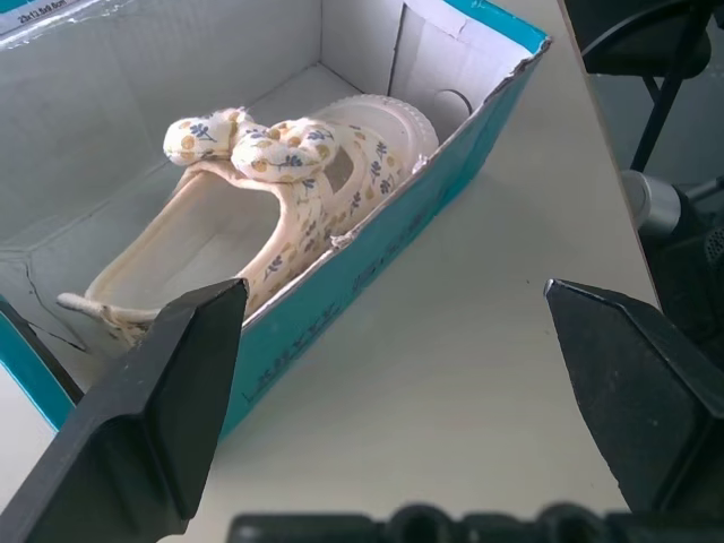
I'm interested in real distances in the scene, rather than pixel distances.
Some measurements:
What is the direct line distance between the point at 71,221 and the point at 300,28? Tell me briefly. 16.7 centimetres
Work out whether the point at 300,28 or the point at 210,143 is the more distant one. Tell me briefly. The farther one is the point at 300,28.
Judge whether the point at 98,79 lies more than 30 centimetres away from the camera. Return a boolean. False
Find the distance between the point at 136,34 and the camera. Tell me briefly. It's 19.2 centimetres away.
